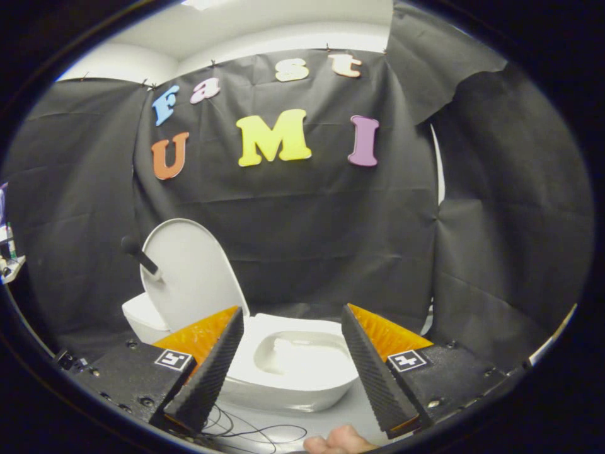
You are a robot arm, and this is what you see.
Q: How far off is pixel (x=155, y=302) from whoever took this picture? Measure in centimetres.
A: ~34.6 centimetres
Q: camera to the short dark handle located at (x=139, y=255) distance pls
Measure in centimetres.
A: ~32.7 centimetres
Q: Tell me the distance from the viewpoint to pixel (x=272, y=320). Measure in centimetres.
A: ~61.5 centimetres
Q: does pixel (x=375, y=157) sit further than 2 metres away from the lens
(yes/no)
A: no
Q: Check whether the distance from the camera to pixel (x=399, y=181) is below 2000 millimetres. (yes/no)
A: yes
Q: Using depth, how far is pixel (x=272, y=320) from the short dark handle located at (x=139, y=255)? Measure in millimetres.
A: ~480 millimetres
